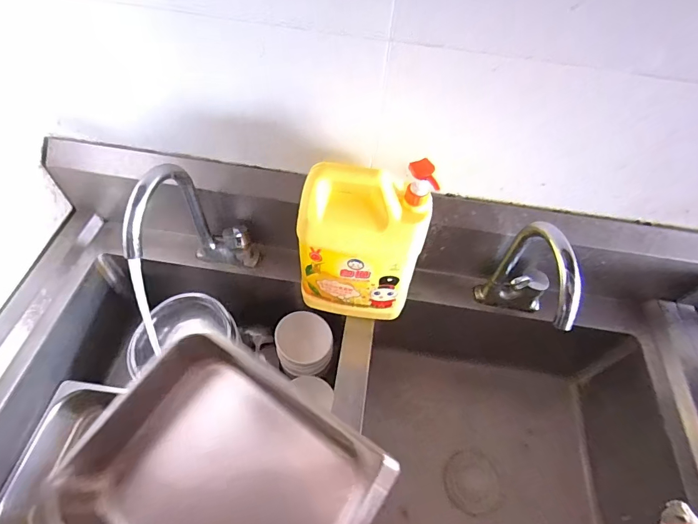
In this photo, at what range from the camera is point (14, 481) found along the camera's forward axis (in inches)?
25.48

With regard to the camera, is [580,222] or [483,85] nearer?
[483,85]

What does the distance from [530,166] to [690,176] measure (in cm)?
23.2

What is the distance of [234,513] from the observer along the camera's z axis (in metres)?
0.517

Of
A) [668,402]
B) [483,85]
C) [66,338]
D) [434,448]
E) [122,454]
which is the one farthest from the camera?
[434,448]

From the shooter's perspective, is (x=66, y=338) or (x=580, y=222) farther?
(x=66, y=338)

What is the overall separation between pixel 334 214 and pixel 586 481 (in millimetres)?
726

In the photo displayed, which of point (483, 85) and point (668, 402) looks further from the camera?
point (668, 402)

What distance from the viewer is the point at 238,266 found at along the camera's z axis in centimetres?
78.5

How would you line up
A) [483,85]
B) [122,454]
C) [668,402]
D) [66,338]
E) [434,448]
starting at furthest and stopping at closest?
1. [434,448]
2. [66,338]
3. [668,402]
4. [483,85]
5. [122,454]

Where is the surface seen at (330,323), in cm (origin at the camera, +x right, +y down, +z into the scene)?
(-3.9, 12.5, 83.0)

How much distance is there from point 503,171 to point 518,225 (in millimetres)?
100

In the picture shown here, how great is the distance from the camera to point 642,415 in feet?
2.301

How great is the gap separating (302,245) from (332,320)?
272 mm

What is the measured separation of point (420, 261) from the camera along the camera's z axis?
0.788 metres

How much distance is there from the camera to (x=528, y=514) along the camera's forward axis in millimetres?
776

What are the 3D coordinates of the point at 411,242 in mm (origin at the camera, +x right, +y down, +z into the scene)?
(88, -27, 571)

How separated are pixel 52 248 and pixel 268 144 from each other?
1.514 ft

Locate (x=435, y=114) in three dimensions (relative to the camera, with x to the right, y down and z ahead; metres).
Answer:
(0.128, -0.220, 0.600)

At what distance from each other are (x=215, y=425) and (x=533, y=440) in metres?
0.658

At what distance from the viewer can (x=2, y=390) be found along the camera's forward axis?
2.043ft

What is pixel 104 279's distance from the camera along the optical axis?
0.815 meters

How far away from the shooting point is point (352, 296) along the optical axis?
2.203 ft
